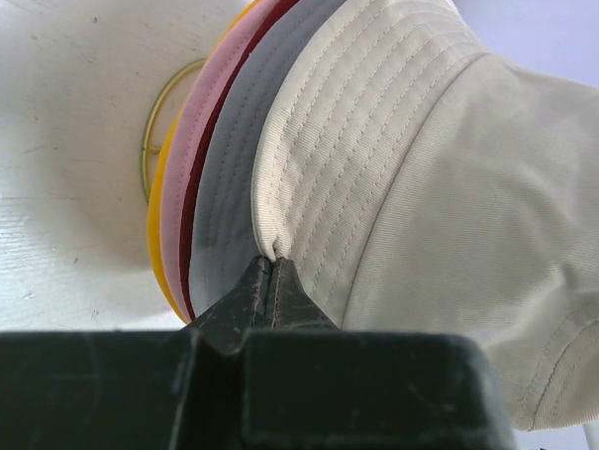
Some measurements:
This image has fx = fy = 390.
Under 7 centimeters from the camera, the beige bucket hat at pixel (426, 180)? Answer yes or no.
no
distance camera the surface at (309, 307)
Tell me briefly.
Estimated at 9.5 centimeters.
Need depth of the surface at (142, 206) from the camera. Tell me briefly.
Close to 26.7 centimeters.
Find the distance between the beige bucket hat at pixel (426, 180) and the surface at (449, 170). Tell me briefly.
1.0 centimeters
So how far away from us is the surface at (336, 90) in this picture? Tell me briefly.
Maybe 13.7 centimeters.
